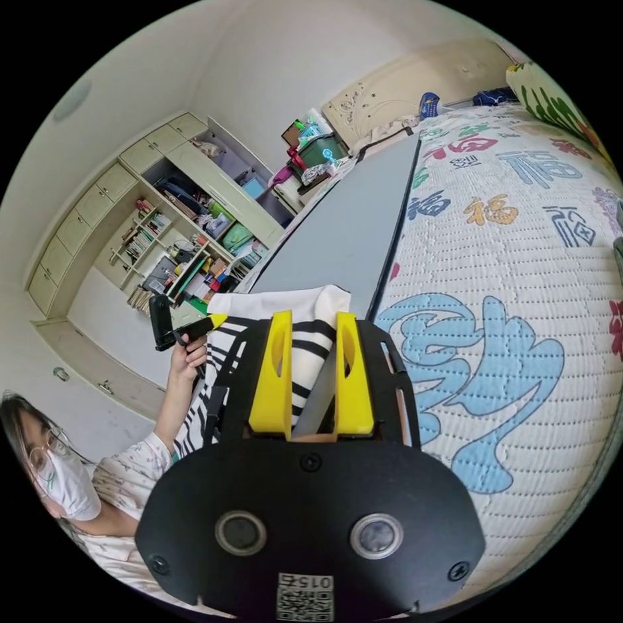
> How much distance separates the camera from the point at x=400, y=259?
28.6 cm
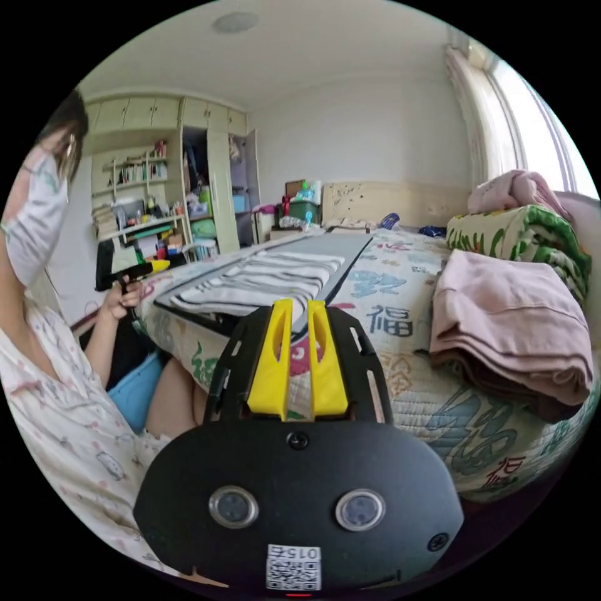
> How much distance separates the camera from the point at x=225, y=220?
359.4 cm
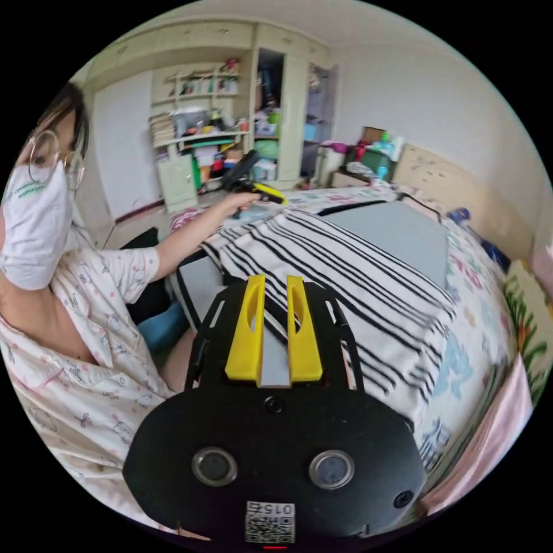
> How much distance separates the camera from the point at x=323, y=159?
261.0 cm
